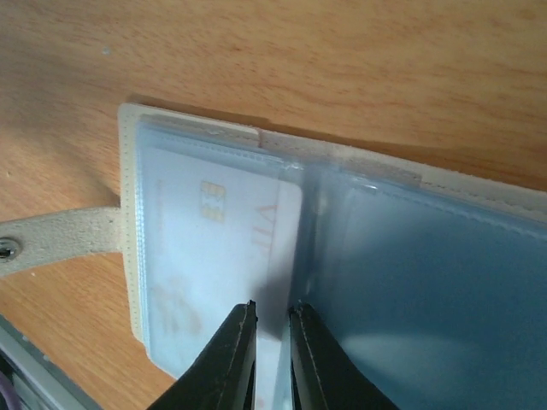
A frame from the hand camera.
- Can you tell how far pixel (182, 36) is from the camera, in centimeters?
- 9.9 centimeters
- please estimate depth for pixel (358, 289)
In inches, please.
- 3.3 inches
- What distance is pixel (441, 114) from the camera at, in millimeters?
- 70 millimeters
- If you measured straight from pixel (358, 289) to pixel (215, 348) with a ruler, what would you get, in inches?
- 1.5 inches
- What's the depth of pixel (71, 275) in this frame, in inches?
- 6.9 inches
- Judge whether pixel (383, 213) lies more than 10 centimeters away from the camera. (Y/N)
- N
